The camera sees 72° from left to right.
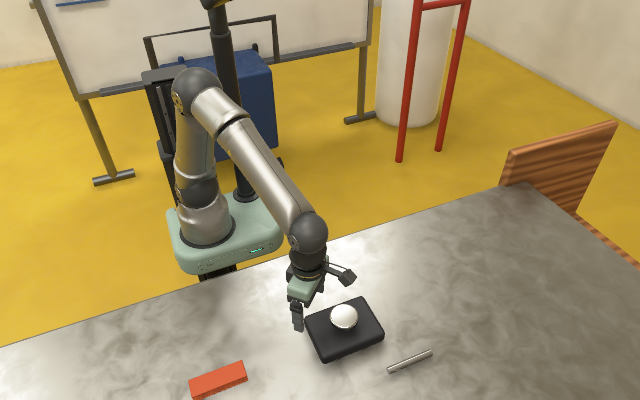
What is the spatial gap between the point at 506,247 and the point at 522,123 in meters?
2.239

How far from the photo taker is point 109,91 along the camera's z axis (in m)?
2.339

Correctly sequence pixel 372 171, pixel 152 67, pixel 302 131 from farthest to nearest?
1. pixel 302 131
2. pixel 372 171
3. pixel 152 67

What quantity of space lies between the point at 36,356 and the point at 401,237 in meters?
0.957

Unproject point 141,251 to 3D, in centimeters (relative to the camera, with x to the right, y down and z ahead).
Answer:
(-92.6, 26.7, 229.4)

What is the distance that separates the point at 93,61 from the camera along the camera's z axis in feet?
7.433

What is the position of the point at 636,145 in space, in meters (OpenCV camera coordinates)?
(2.101, -0.362, 2.936)

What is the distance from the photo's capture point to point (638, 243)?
89.71 inches

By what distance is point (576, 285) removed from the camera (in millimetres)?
1139

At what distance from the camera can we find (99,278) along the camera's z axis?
216.5cm

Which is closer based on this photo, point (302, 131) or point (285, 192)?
point (285, 192)

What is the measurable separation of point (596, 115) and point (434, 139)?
4.157 feet

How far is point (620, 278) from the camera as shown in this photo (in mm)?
1154

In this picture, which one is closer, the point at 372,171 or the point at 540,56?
the point at 372,171

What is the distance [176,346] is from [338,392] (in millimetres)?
389

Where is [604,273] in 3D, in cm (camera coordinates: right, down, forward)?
(75.1, 19.4, 116.7)

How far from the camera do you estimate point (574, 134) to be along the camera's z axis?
1431 millimetres

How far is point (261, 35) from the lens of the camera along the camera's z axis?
8.299ft

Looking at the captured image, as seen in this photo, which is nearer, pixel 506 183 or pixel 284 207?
pixel 284 207

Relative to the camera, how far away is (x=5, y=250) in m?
2.316

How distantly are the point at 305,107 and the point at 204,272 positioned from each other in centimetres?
230.6

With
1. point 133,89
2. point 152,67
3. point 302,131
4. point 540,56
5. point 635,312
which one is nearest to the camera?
point 635,312

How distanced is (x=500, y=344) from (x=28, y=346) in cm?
109.7
